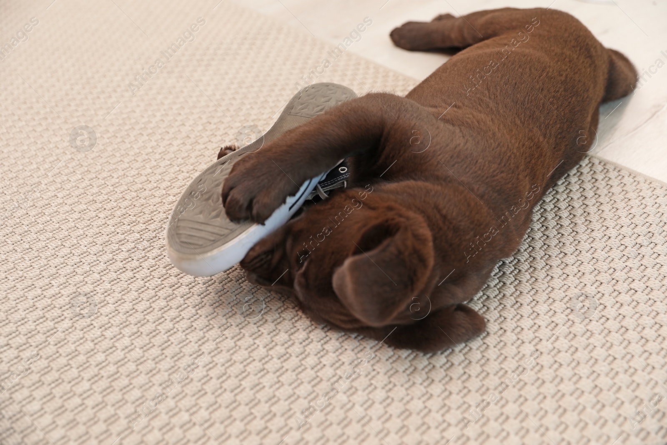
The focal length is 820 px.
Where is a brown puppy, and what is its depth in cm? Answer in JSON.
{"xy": [429, 174], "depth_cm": 77.9}
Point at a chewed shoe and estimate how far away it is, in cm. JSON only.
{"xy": [204, 199], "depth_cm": 79.6}
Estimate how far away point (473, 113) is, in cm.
83.9
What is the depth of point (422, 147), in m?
0.797
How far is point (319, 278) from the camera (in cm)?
72.1
